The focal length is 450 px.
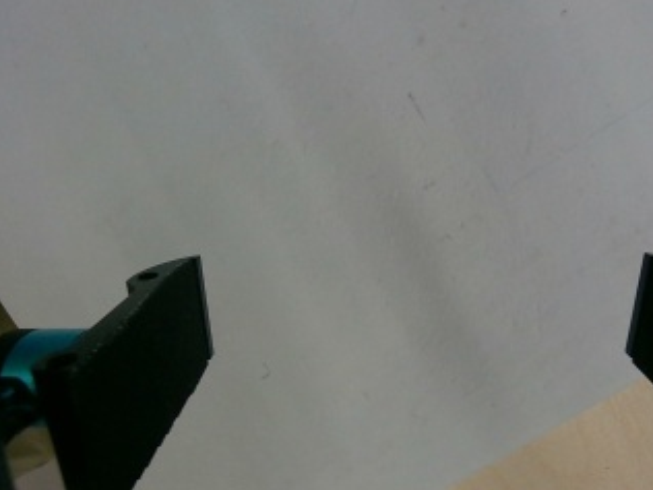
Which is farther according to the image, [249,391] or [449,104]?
[249,391]

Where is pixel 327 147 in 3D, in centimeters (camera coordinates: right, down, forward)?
(0.1, -4.8, 22.4)

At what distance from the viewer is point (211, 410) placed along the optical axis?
241 millimetres

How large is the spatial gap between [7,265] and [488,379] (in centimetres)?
25.6

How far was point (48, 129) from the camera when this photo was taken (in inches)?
9.44

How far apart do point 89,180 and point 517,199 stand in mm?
216

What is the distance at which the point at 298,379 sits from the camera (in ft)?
0.770

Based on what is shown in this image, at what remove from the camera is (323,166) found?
225 mm

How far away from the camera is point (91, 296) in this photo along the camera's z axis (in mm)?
244

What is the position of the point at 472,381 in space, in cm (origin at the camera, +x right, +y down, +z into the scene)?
(7.5, 7.0, 22.4)

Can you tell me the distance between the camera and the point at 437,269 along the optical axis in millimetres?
222

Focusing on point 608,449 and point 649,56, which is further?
point 608,449

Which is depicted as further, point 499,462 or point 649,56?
point 499,462

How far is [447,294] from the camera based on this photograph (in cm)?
22.2

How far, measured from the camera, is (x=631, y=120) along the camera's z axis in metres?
0.205

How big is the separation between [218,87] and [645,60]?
21.0 cm

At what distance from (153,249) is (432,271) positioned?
0.467ft

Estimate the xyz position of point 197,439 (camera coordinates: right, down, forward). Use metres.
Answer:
(-0.067, 0.102, 0.243)

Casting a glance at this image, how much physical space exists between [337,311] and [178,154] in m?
0.112

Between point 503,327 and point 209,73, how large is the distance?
0.637 feet

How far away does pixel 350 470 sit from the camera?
0.235m
